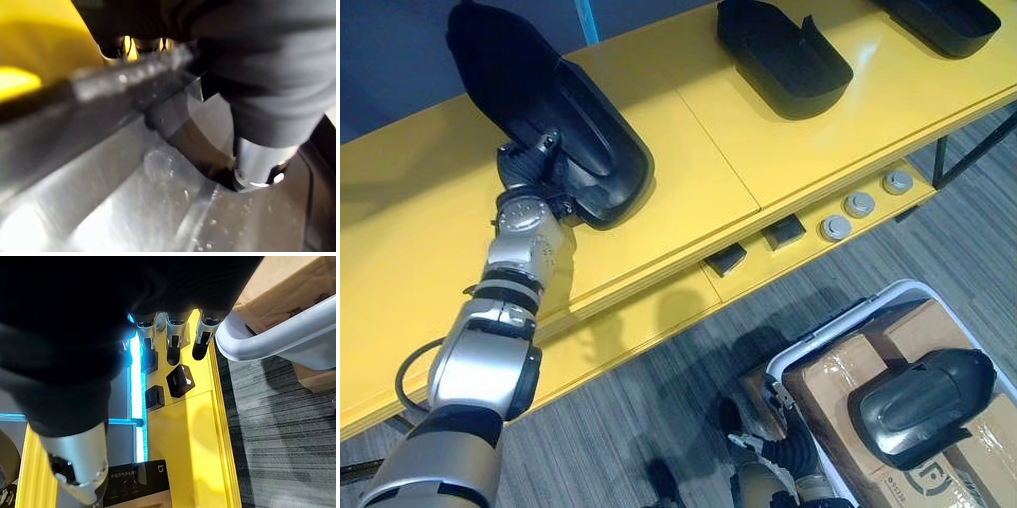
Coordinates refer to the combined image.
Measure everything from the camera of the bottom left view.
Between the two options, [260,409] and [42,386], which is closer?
[42,386]

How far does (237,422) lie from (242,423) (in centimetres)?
2.3

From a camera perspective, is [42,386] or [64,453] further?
[64,453]

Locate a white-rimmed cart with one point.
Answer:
(267,343)

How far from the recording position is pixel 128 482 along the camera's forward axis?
20.64 inches

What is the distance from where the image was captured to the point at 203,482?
1.702ft

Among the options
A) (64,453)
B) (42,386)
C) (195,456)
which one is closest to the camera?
(42,386)

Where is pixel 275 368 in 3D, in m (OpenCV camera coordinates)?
(0.482, -0.085, 0.688)

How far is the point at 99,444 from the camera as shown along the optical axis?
0.272ft

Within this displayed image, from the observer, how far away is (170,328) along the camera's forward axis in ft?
0.412

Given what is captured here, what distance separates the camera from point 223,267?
0.165 feet

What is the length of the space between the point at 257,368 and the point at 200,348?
708mm

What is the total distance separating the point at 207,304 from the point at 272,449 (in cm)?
77.1

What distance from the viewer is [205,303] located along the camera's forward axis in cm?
6.3

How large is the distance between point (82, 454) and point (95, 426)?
0.018 metres

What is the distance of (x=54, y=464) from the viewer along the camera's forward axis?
0.255 feet

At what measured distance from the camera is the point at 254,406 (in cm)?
71.1

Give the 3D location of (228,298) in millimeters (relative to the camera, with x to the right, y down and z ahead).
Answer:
(25, -35, 61)
